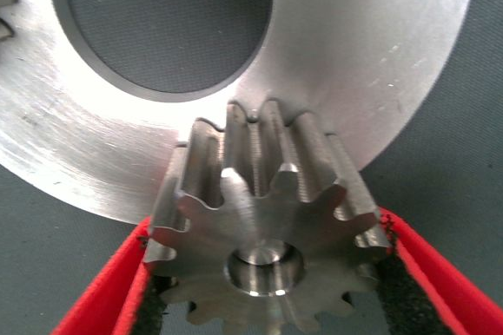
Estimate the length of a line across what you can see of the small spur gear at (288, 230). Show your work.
Physical size ≈ 4.9 cm
Edge pixels: (162, 188), (375, 260)
Size in pixels = √((375 - 162)² + (260 - 188)²) = 225 px
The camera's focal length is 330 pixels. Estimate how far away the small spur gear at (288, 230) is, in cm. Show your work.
Depth = focal length · physical size / size in pixels = 330 · 4.9 / 225 = 7.2 cm
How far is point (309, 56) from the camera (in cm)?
8.0
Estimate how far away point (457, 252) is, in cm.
11.8
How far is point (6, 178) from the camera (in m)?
0.11
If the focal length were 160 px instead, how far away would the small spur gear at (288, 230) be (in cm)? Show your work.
Depth = focal length · physical size / size in pixels = 160 · 4.9 / 225 = 3.5 cm
